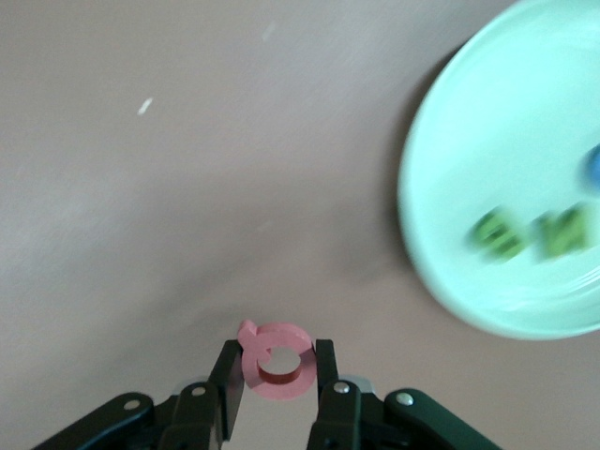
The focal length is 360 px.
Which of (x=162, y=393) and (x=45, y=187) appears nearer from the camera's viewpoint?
(x=45, y=187)

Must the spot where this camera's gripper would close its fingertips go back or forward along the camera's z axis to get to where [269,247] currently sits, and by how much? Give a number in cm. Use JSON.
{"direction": "forward", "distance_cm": 6.4}

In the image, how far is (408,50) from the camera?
8.08 inches

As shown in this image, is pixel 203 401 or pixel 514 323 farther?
pixel 514 323

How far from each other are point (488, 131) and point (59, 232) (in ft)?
0.874

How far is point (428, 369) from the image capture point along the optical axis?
25.5 centimetres

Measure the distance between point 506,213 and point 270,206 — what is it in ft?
0.487

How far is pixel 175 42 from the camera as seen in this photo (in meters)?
0.198

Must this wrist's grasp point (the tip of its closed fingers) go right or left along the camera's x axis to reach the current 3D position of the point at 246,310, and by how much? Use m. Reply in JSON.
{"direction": "left", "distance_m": 0.026}

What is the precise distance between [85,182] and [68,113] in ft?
0.128

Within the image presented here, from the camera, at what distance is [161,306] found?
234 millimetres

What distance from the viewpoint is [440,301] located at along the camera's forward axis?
24.3cm

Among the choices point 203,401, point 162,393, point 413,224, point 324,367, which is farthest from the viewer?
point 162,393

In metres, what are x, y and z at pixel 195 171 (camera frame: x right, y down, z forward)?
(-0.063, -0.033, 0.215)

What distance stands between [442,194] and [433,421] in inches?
5.92

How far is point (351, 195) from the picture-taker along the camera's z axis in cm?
22.3

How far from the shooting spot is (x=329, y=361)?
137mm

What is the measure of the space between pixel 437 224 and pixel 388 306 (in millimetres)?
63

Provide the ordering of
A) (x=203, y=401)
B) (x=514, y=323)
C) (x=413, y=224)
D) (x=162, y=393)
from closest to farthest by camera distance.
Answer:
(x=203, y=401) → (x=413, y=224) → (x=514, y=323) → (x=162, y=393)

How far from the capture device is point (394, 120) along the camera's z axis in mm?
214

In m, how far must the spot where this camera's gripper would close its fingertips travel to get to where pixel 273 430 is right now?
0.131

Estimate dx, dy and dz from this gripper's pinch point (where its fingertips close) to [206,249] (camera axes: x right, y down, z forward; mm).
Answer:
(-49, -45, 63)

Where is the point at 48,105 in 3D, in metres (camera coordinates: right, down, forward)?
(-0.143, -0.068, 0.202)

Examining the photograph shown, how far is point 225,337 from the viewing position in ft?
0.792

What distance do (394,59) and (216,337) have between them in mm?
205

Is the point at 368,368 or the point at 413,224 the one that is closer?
the point at 413,224

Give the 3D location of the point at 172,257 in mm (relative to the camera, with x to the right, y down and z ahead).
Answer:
(-81, 19, 227)
